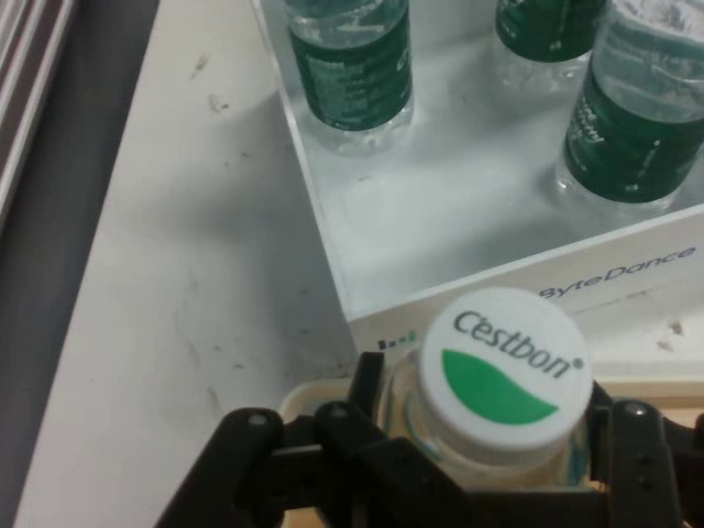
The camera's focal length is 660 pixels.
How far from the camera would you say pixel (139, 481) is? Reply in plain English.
Pixel (139, 481) sits about 33.5 centimetres away.
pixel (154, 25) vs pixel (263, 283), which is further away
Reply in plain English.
Pixel (154, 25) is the more distant one.
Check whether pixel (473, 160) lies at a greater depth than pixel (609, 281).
yes
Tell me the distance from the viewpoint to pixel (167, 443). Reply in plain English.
It's roughly 34.1 centimetres from the lens.
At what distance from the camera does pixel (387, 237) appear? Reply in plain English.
Roughly 37.2 centimetres from the viewpoint.
